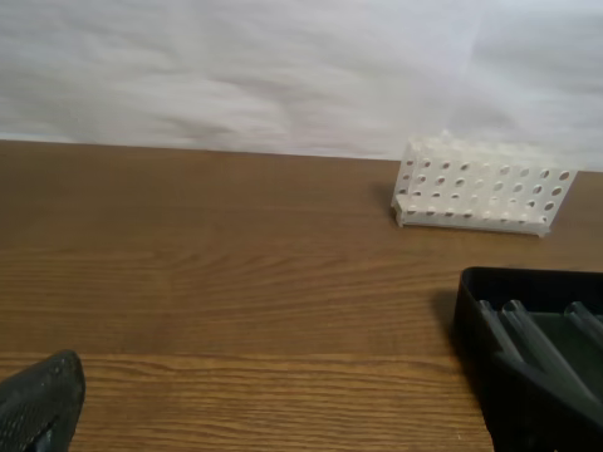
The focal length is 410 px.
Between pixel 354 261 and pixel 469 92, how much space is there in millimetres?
349

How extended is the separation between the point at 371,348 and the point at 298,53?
40.4 cm

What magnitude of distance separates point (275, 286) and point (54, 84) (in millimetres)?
438

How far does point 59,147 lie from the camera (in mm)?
563

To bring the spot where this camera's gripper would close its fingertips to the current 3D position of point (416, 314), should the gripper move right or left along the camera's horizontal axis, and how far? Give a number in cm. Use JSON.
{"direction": "right", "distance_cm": 10.4}

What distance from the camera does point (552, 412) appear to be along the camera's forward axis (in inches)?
2.88

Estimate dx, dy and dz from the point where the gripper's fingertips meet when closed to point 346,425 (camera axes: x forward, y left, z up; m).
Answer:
(0.165, -0.034, -0.092)

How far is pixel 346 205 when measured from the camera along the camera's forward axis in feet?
1.663

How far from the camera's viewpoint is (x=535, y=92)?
0.606 meters

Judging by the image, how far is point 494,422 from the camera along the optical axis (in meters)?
0.091

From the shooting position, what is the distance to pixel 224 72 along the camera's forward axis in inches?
21.72

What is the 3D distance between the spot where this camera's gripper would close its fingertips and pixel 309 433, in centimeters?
18.4

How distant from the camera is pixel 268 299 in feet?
1.152

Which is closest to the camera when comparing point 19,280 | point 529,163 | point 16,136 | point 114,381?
point 114,381

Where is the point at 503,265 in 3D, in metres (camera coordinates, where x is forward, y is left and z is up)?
(0.435, -0.210, -0.041)

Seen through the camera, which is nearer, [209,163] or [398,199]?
[398,199]

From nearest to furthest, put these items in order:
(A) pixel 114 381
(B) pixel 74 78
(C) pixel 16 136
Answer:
(A) pixel 114 381 < (B) pixel 74 78 < (C) pixel 16 136

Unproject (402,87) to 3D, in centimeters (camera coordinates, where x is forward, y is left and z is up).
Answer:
(58.5, -14.3, 19.7)

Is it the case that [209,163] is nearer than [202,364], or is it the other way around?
[202,364]

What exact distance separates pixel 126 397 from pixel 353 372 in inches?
6.18

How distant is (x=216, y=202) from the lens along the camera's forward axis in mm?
480

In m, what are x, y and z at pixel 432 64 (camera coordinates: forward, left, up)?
(0.572, -0.181, 0.224)

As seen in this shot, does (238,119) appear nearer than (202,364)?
No

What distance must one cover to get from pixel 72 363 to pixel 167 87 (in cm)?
53.2

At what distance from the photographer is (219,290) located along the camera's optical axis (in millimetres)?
353

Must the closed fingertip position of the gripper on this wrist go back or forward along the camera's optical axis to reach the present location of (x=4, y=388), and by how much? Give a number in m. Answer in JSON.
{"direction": "back", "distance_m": 0.024}

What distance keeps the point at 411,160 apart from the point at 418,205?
5.4 centimetres
